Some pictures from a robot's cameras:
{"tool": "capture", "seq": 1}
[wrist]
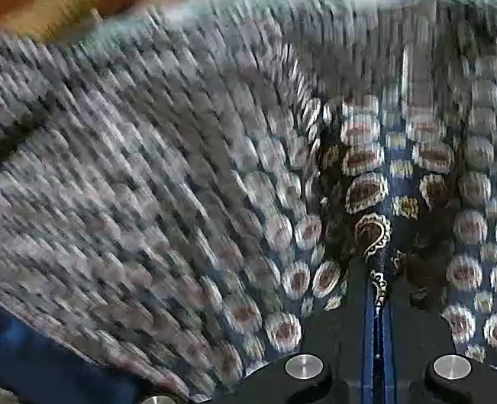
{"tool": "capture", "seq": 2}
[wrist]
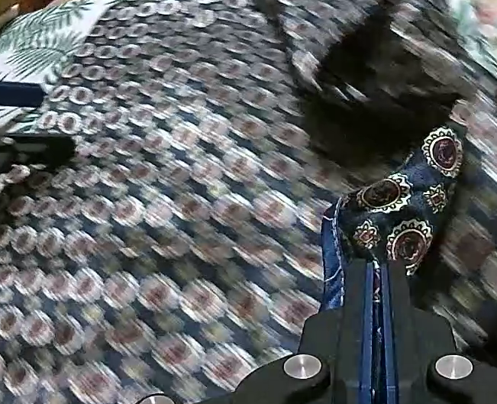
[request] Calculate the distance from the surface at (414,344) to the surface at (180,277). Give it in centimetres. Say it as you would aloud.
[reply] thirteen centimetres
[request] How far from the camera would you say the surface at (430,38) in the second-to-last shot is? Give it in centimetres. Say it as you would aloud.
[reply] twenty-eight centimetres
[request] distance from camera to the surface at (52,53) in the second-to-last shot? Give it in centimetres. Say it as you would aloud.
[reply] forty-eight centimetres
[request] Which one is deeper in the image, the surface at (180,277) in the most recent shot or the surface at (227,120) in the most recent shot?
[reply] the surface at (227,120) in the most recent shot
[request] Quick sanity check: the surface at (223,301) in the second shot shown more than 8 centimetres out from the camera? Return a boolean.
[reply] true
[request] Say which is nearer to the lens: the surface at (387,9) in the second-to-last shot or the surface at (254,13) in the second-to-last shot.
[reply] the surface at (387,9) in the second-to-last shot
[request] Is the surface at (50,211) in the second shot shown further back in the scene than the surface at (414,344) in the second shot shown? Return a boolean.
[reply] true
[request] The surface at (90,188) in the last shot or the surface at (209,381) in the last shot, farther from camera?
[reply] the surface at (90,188) in the last shot
